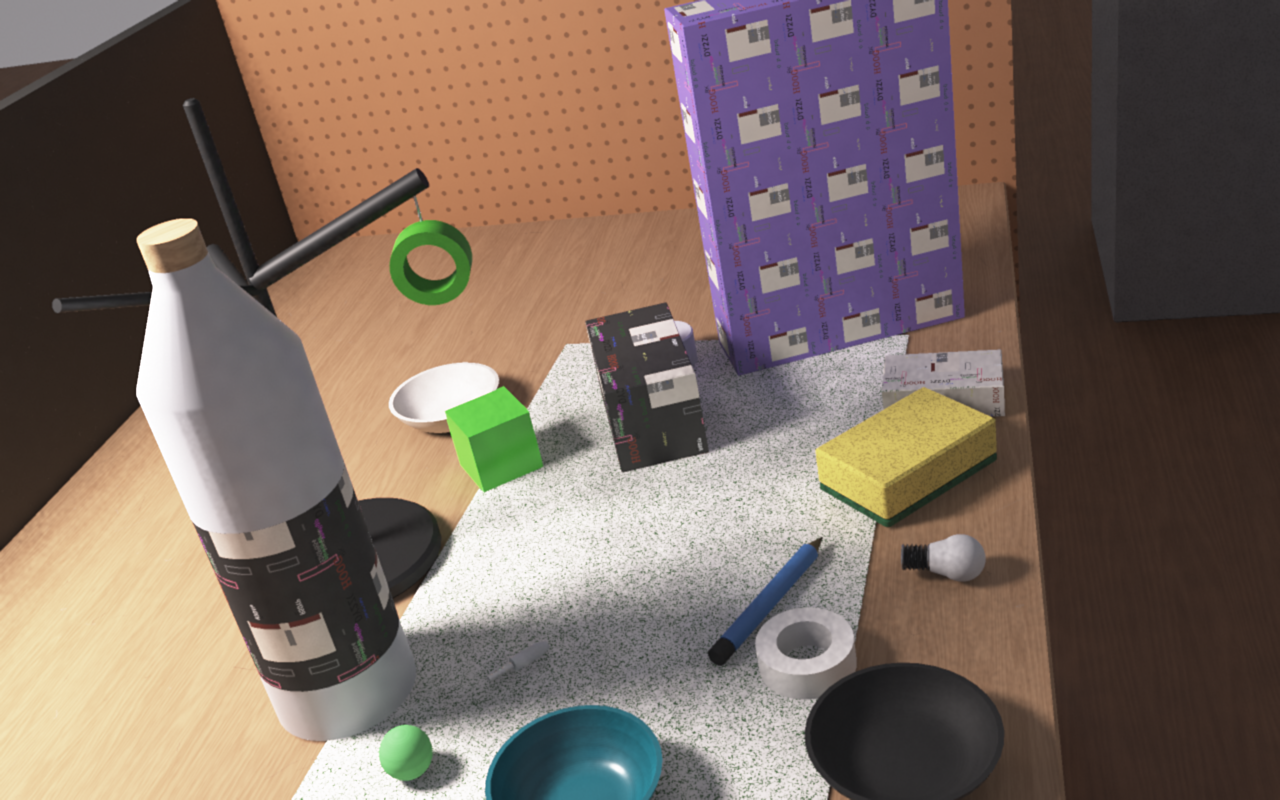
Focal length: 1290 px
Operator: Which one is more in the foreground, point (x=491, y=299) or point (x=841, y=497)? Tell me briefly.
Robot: Point (x=841, y=497) is closer to the camera.
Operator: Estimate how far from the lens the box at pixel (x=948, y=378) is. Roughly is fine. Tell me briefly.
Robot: The box at pixel (x=948, y=378) sits about 0.93 m away.
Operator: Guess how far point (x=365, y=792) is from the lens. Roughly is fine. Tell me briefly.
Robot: It's about 0.72 m away.
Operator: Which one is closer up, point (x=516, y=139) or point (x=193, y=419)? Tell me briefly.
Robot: Looks like point (x=193, y=419).
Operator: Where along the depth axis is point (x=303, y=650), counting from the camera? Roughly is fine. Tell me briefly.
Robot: 0.73 m from the camera.
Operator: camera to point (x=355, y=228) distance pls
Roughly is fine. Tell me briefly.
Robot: 0.78 m.
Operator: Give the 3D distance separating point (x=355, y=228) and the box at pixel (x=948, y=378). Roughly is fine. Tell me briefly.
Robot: Somewhere around 0.43 m.
